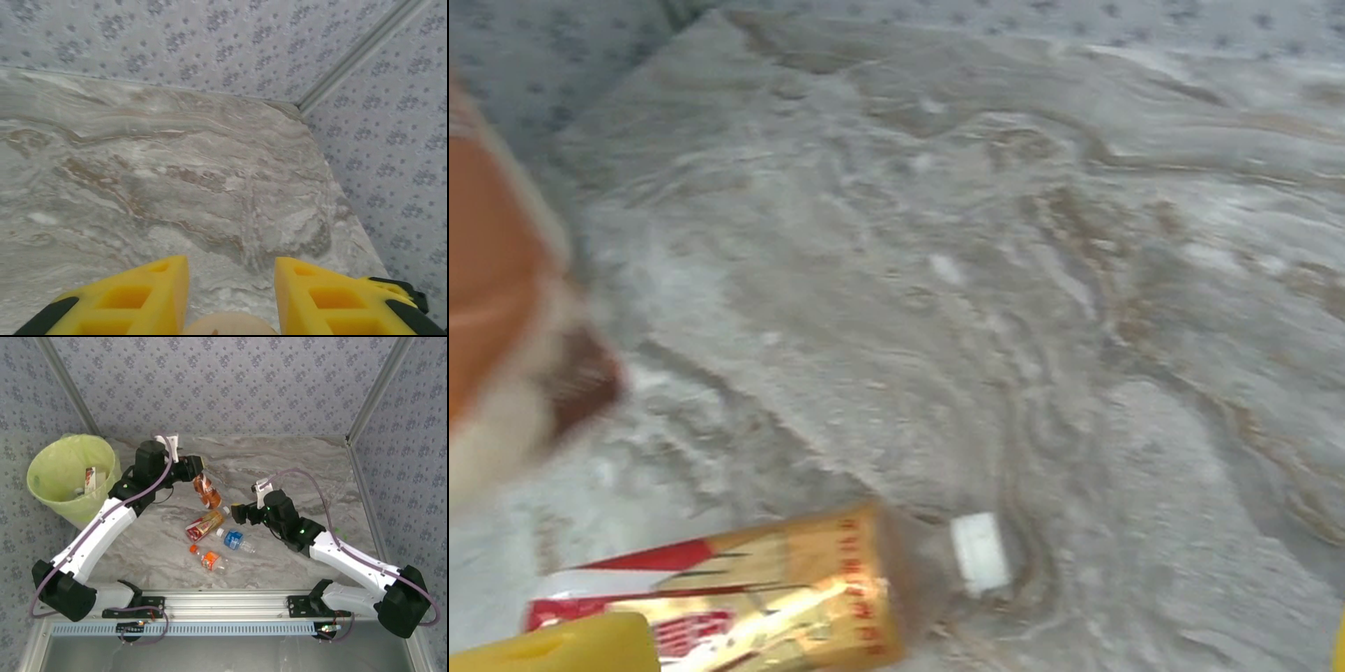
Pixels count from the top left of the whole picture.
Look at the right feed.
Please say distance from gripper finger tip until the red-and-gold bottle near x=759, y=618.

18.2 cm

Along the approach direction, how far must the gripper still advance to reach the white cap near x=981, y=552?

14.2 cm

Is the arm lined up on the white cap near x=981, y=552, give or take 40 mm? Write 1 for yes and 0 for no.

0

